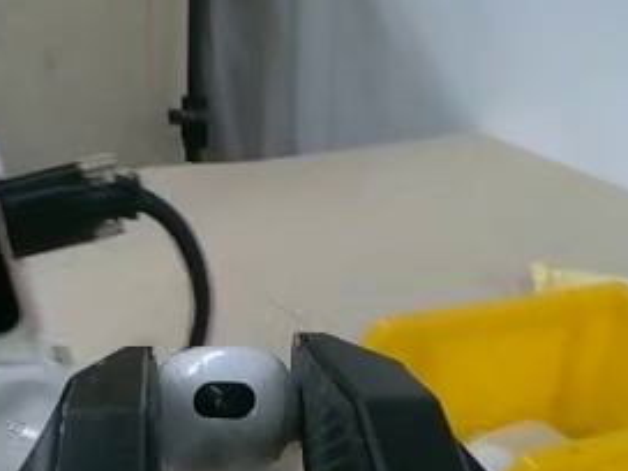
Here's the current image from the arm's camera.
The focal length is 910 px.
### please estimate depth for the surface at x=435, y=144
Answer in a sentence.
From the viewpoint of this photo, the surface at x=435, y=144 is 1028 mm away.

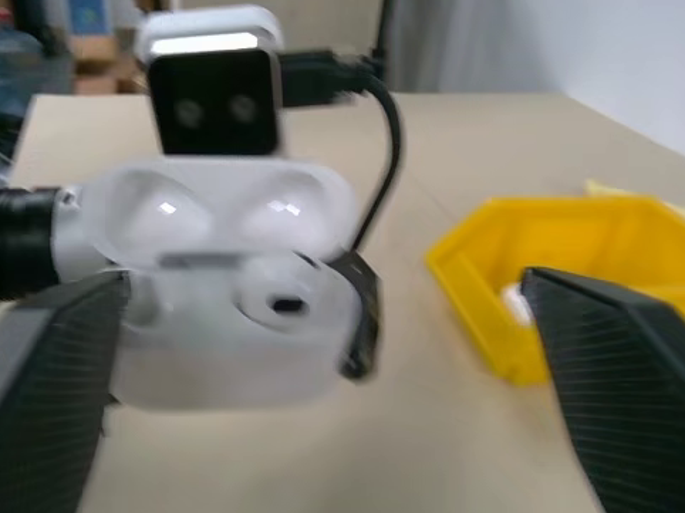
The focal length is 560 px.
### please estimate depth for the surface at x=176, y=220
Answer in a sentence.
From the viewpoint of this photo, the surface at x=176, y=220 is 145 mm away.

